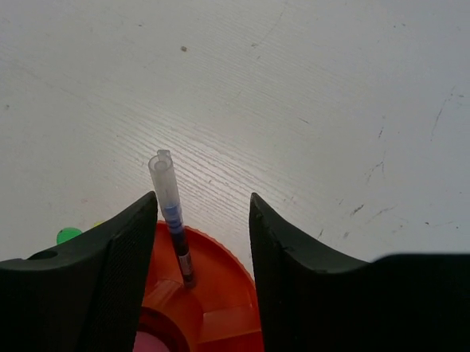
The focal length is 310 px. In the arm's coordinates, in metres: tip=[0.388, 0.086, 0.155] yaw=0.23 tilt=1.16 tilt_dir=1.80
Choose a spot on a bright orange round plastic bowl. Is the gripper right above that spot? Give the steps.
Bright orange round plastic bowl: pixel (212, 316)
Where the gripper would land: (208, 225)
Offset right in the picture ≈ 0.005 m
Offset up in the picture ≈ -0.062 m
Picture right, in the arm's axes = (cos(yaw), sin(yaw)) = (cos(0.23), sin(0.23)) = (0.974, 0.228)
Picture up, in the arm's axes = (-sin(yaw), cos(yaw)) = (-0.228, 0.974)
Move = offset right × picture right + offset up × picture up = 0.005 × (0.974, 0.228) + (-0.062) × (-0.228, 0.974) = (0.019, -0.059) m
Goal = tip + move = (0.388, 0.086) + (0.019, -0.059) = (0.407, 0.027) m
Distance to move = √(0.019² + (-0.059)²) = 0.062 m
Lined up (within 0.02 m)? 0.062 ≥ 0.02, so no
